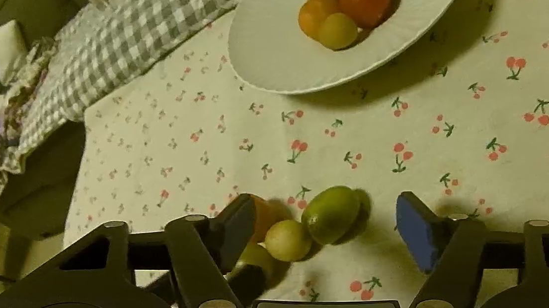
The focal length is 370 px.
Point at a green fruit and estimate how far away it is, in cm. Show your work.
Position in the image: (333, 211)
Edge pixels: (309, 232), (356, 194)
Size in pixels = sqrt((356 - 309)**2 + (232 - 194)**2) = 60 px
Actual size ~ 3.3 cm
Depth = focal length * actual size / size in pixels = 370 * 3.3 / 60 = 20.4 cm
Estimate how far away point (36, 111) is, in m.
0.604
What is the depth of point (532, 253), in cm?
7.0
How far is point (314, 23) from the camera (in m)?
0.269
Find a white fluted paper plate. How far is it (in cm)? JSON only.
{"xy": [272, 56], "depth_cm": 28.3}
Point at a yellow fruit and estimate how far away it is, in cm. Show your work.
Position in the image: (339, 31)
Edge pixels: (325, 46), (350, 18)
Size in pixels = sqrt((350 - 325)**2 + (46 - 18)**2) = 38 px
Actual size ~ 2.6 cm
Depth = focal length * actual size / size in pixels = 370 * 2.6 / 38 = 25.3 cm
